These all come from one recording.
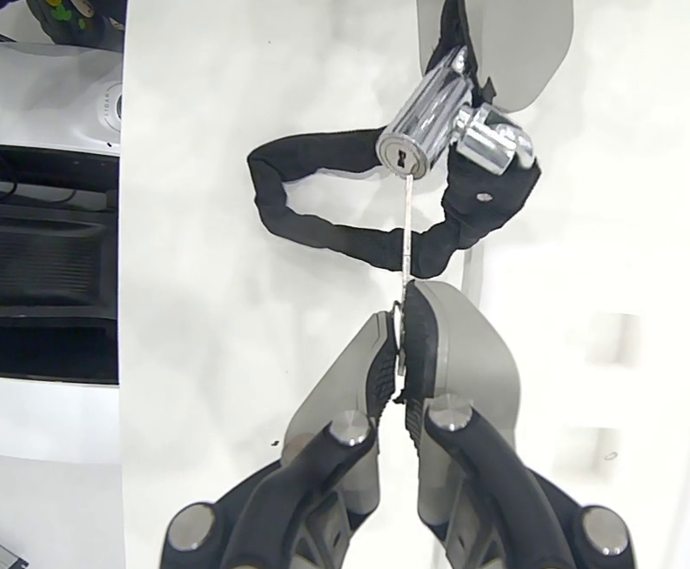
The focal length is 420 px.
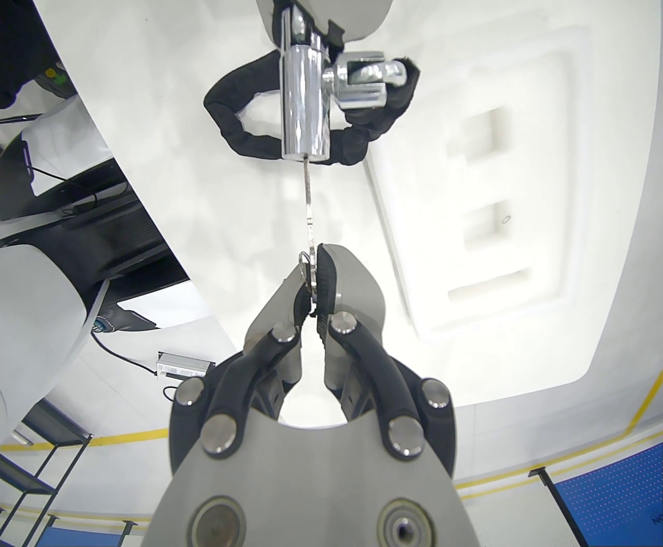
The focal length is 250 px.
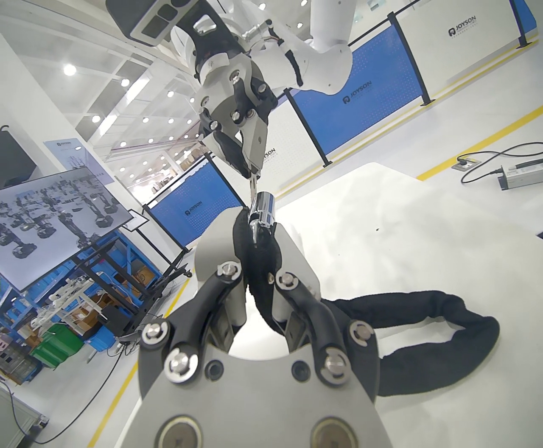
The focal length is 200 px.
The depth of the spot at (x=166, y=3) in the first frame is 32.7 cm.
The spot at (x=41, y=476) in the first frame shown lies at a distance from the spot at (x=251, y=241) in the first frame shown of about 103.6 cm.
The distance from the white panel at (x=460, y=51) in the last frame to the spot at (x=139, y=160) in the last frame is 602.1 cm.
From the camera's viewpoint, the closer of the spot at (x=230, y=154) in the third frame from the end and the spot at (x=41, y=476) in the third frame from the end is the spot at (x=230, y=154) in the third frame from the end.
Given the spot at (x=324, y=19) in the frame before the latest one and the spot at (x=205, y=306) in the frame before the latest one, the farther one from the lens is the spot at (x=205, y=306) in the frame before the latest one.
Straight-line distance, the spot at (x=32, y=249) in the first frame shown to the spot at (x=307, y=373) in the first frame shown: 55.1 cm.
